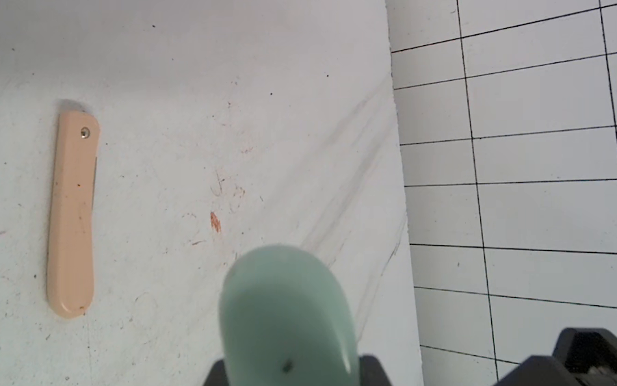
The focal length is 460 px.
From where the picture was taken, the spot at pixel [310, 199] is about 47 cm away.
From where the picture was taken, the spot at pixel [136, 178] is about 28 cm away.
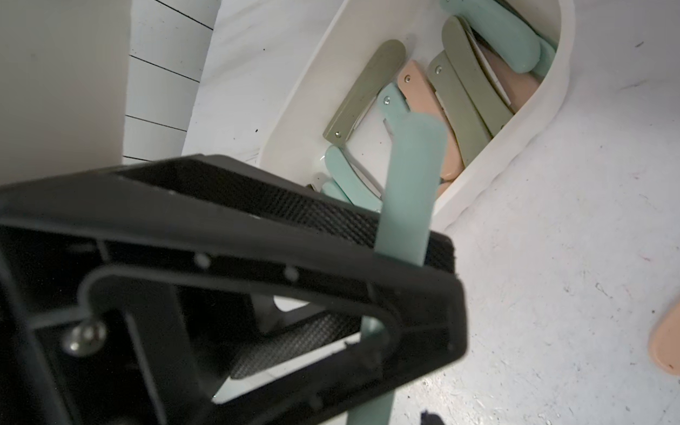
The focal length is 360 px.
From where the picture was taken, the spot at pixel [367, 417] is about 8 cm away.
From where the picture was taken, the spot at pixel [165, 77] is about 60 cm away.
